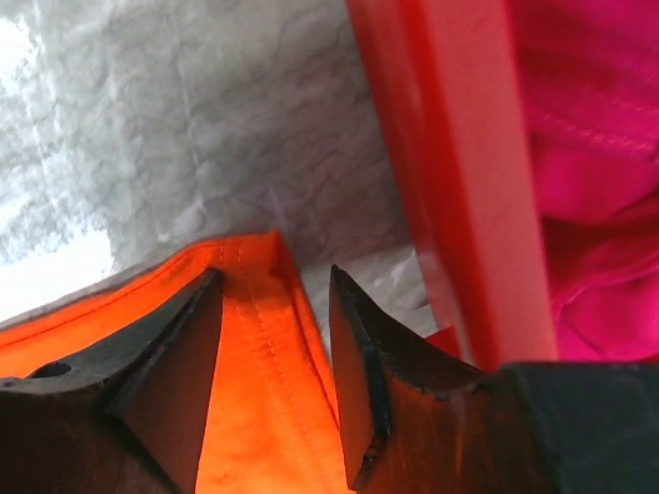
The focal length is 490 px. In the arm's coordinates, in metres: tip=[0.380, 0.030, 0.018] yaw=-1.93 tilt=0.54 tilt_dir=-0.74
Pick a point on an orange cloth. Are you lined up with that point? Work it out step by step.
Orange cloth: at (271, 459)
Where the gripper would land: (270, 272)
Error right in the image: about 0.000 m
Error up in the image: about -0.081 m
Image right, in the arm's axes = (cos(yaw), sin(yaw)) = (cos(-1.93), sin(-1.93)) = (-0.352, -0.936)
Image up, in the arm's axes = (-sin(yaw), cos(yaw)) = (0.936, -0.352)
Move = error right * image right + error up * image up = 0.000 * (-0.352, -0.936) + (-0.081) * (0.936, -0.352) = (-0.076, 0.029) m
Target = tip + move = (0.380, 0.030) + (-0.076, 0.029) = (0.304, 0.059) m
Length of the move = sqrt((-0.076)^2 + 0.029^2) = 0.081 m
Lined up (within 0.02 m)? 0.081 >= 0.02, so no
